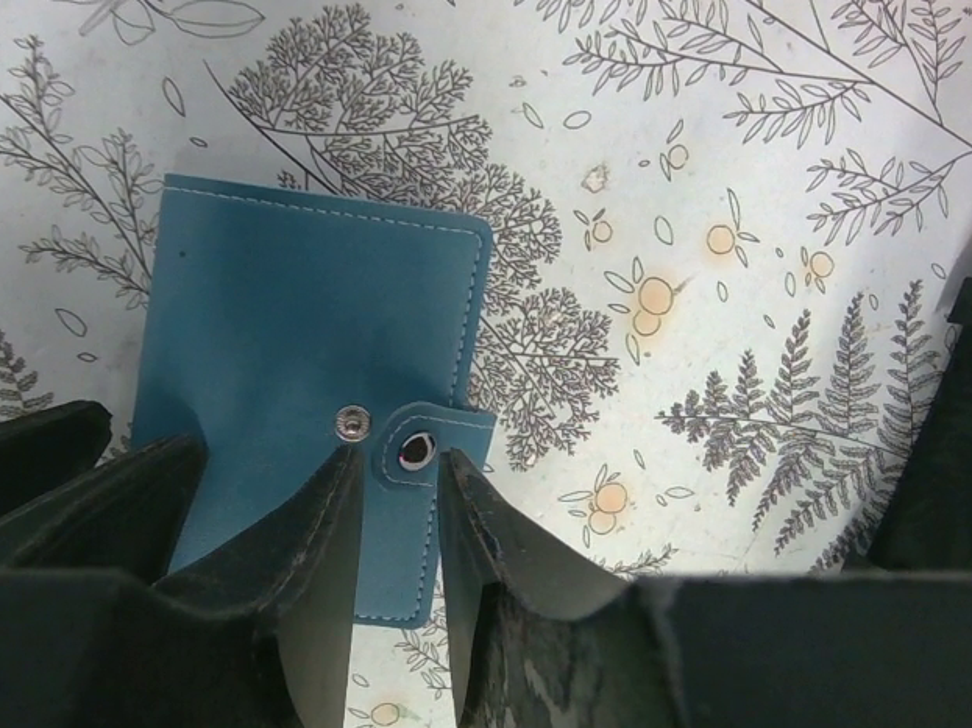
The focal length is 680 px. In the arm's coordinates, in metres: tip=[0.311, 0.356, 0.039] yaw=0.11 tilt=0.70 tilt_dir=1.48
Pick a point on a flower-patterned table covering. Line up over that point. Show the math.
Flower-patterned table covering: at (748, 170)
Spot straight below the gripper: (392, 450)
Error right in the picture ≈ 0.103 m
Error up in the picture ≈ 0.067 m
Picture right, in the arm's axes = (cos(yaw), sin(yaw)) = (cos(0.11), sin(0.11)) = (0.994, 0.110)
Picture up, in the arm's axes = (-sin(yaw), cos(yaw)) = (-0.110, 0.994)
Move = error right * picture right + error up * picture up = 0.103 * (0.994, 0.110) + 0.067 * (-0.110, 0.994) = (0.095, 0.078) m
Target = tip + move = (0.311, 0.356) + (0.095, 0.078) = (0.406, 0.434) m
Distance to move = sqrt(0.095^2 + 0.078^2) = 0.123 m
Already lined up (within 0.02 m)? 0.123 >= 0.02, so no
